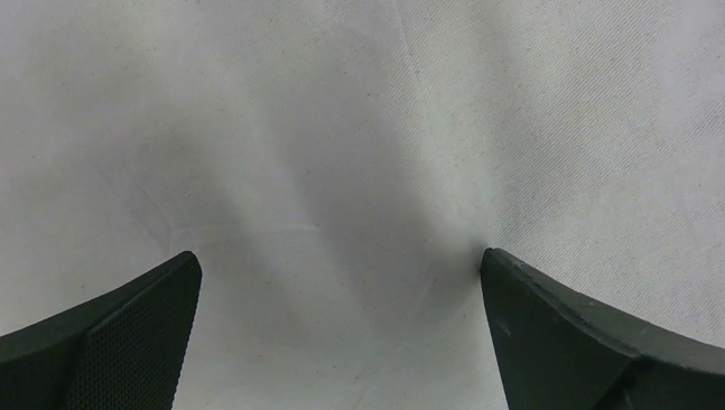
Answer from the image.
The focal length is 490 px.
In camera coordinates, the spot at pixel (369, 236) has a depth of 6.2 in.
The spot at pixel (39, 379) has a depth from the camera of 2.7 in.
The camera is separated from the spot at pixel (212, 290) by 6.5 in.
